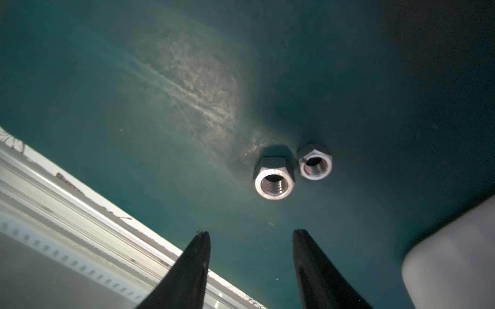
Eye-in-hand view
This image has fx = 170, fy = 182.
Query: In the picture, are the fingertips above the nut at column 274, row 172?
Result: No.
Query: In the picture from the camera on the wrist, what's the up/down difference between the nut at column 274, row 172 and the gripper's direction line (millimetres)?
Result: up by 32
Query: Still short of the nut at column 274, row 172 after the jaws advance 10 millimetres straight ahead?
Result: Yes.
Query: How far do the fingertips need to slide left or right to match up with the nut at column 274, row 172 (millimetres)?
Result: right by 15
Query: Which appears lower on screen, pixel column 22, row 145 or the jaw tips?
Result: The jaw tips.
